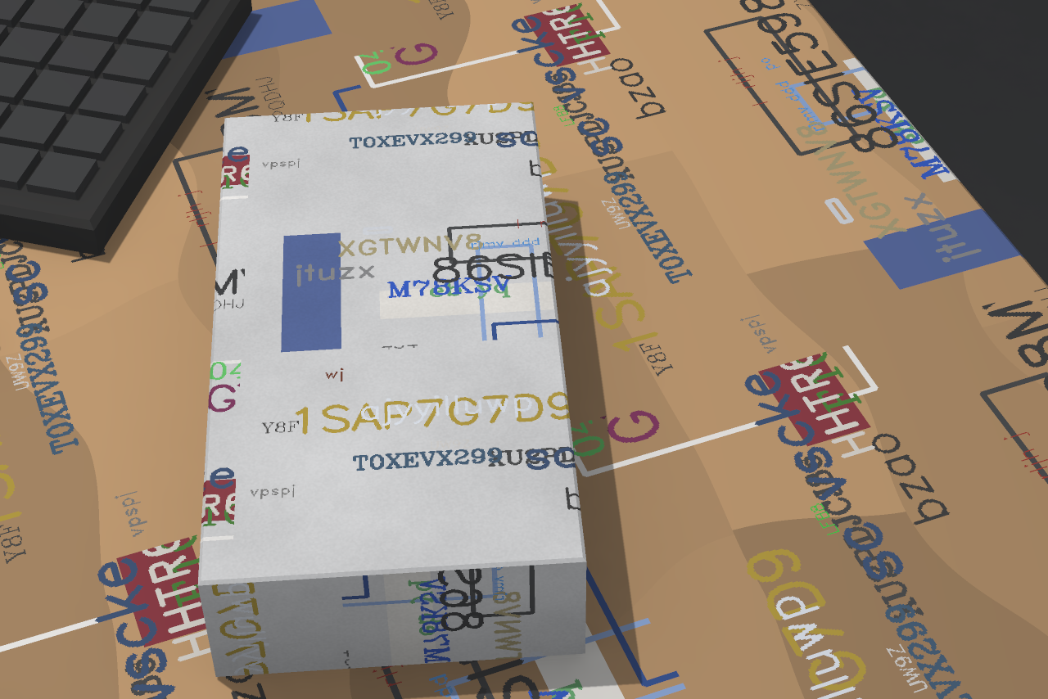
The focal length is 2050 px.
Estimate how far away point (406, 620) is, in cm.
49.5
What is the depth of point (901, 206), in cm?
63.0
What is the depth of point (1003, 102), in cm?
200.9
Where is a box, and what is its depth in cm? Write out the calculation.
Position in the image: (387, 398)
Endpoints: (209, 398), (564, 375)
Size in pixels = √((564 - 209)² + (398 - 375)²) = 356 px
Real size ≈ 9.1 cm
Depth = focal length · real size / size in pixels = 2050 · 9.1 / 356 = 52.4 cm
